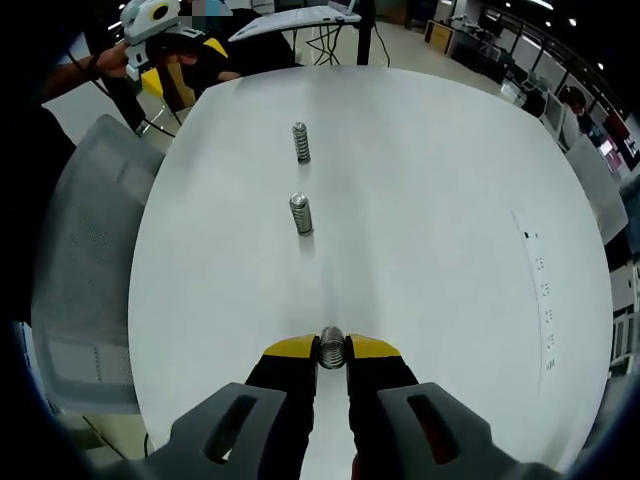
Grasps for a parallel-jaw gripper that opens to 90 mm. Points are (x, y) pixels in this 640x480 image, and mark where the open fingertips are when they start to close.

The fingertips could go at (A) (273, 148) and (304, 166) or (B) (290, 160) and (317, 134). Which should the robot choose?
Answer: B

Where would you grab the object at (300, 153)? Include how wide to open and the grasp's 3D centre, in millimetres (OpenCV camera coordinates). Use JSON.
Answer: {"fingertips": [[292, 154], [311, 138]], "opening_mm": 34, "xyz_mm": [-30, -116, 227]}

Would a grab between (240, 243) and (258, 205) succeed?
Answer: No

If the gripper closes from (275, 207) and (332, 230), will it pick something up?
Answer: Yes

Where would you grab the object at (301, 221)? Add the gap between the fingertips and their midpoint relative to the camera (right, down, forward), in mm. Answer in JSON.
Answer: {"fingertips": [[282, 222], [321, 213]], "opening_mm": 37, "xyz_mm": [-24, -24, 192]}

